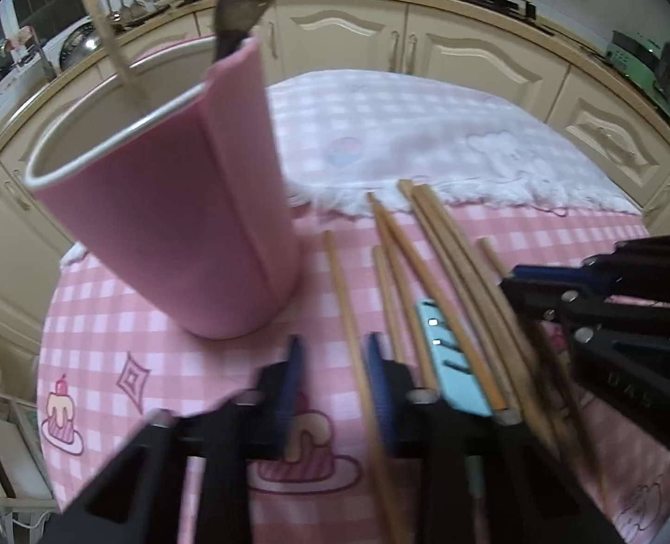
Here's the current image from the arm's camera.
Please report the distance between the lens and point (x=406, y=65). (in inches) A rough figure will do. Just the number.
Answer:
23
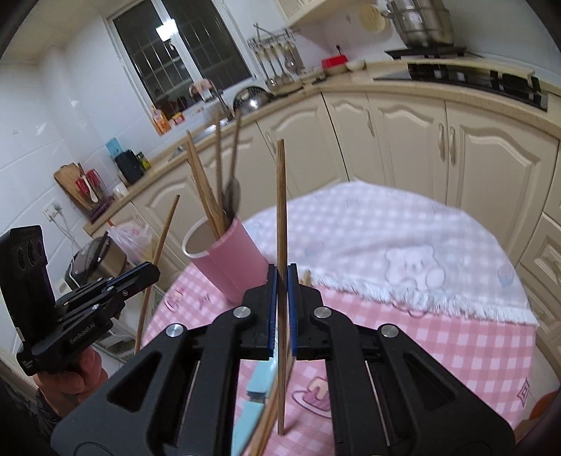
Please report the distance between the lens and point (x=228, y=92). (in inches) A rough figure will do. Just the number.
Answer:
59
